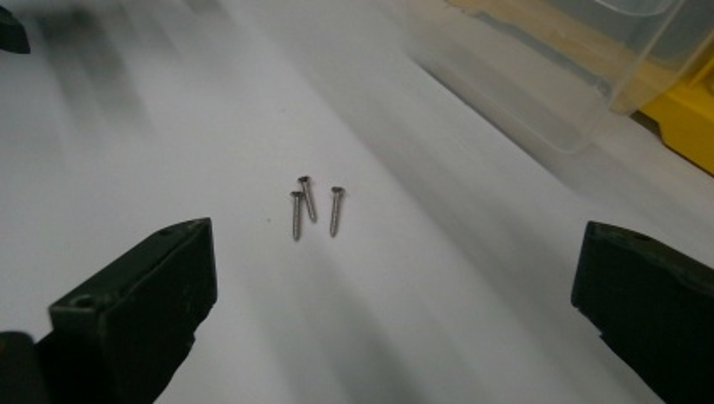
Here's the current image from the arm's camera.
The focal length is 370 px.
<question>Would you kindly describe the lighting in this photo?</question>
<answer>Rather dim, with soft shadows.</answer>
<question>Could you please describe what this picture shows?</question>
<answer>Three small metal screws lie on a white surface between two dark gripper jaws, with a clear plastic container and something yellow at the upper right.</answer>
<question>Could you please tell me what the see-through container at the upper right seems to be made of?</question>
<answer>It seems to be made of clear plastic.</answer>
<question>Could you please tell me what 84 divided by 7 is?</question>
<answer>It is 12.</answer>
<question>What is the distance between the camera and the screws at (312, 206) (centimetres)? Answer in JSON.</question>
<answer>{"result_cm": 17.8}</answer>
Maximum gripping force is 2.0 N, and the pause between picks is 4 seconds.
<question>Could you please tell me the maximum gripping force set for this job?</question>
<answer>The maximum gripping force is 2.0 N.</answer>
